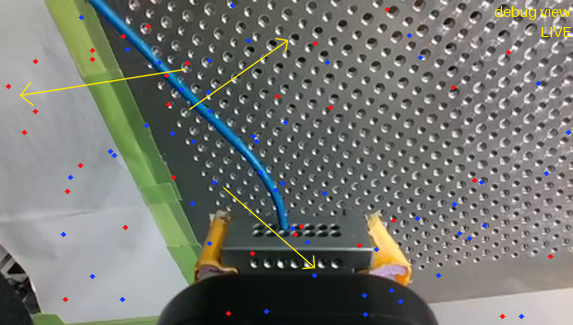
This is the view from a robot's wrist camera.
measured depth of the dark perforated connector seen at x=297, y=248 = 11 cm
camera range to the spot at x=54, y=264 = 56 cm
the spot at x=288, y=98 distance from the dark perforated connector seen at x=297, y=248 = 28 cm
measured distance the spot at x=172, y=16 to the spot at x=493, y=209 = 36 cm
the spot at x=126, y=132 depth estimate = 41 cm
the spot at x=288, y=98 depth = 37 cm
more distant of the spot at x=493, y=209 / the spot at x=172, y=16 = The spot at x=493, y=209
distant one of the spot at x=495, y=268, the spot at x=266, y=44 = The spot at x=495, y=268
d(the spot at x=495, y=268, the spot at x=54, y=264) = 57 cm
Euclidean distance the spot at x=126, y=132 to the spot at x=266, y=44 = 17 cm
